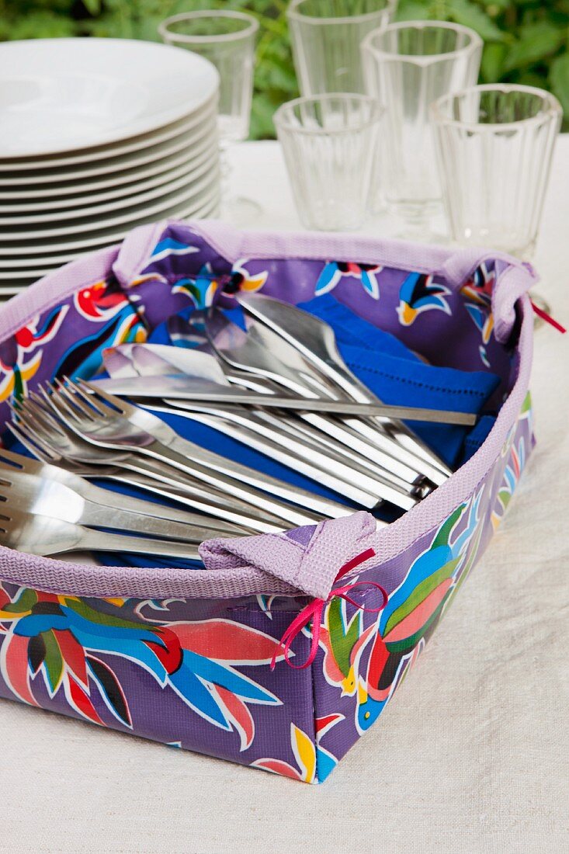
need width of the drinking glass located at column 407, row 102
Measure in centimetres. Answer: 7.1 cm.
Does a 17 cm opening suffice to grasp the clear glass tumbler located at column 234, row 83 across its width? Answer: Yes.
Compute the norm of the vector from the cutlery located at column 255, row 400 to the drinking glass located at column 407, row 102. Measure in centimetres. Answer: 31.0 cm.
length the drinking glass located at column 407, row 102 please
Measure in centimetres. Answer: 14.7 cm.
